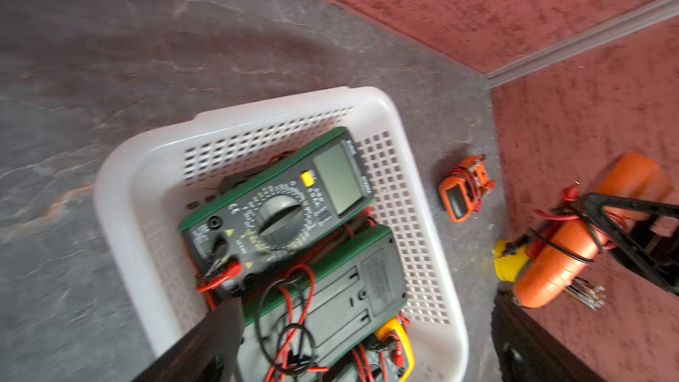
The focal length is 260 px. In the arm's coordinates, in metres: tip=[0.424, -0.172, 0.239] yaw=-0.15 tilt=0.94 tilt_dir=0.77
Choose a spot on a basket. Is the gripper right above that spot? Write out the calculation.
Basket: pixel (131, 164)
Going straight down, the gripper lands at: (245, 266)
Error right in the image: about -0.078 m
Error up in the image: about 0.063 m
Image right, in the arm's axes = (cos(yaw), sin(yaw)) = (cos(-0.15), sin(-0.15)) = (0.989, -0.149)
Image up, in the arm's axes = (-sin(yaw), cos(yaw)) = (0.149, 0.989)
Move = error right * image right + error up * image up = -0.078 * (0.989, -0.149) + 0.063 * (0.149, 0.989) = (-0.068, 0.074) m
New position = tip + move = (0.424, -0.172) + (-0.068, 0.074) = (0.356, -0.098) m
Distance to move = sqrt((-0.068)^2 + 0.074^2) = 0.100 m
Lined up (within 0.02 m)? 0.100 >= 0.02, so no
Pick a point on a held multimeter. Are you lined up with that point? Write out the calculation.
Held multimeter: pixel (565, 259)
Going straight down, the gripper lands at: (245, 266)
Error right in the image: about 0.260 m
Error up in the image: about -0.001 m
Image right, in the arm's axes = (cos(yaw), sin(yaw)) = (cos(-0.15), sin(-0.15)) = (0.989, -0.149)
Image up, in the arm's axes = (-sin(yaw), cos(yaw)) = (0.149, 0.989)
Move = error right * image right + error up * image up = 0.260 * (0.989, -0.149) + (-0.001) * (0.149, 0.989) = (0.257, -0.040) m
New position = tip + move = (0.424, -0.172) + (0.257, -0.040) = (0.681, -0.212) m
Distance to move = sqrt(0.257^2 + (-0.040)^2) = 0.260 m
Lined up (within 0.02 m)? 0.260 >= 0.02, so no
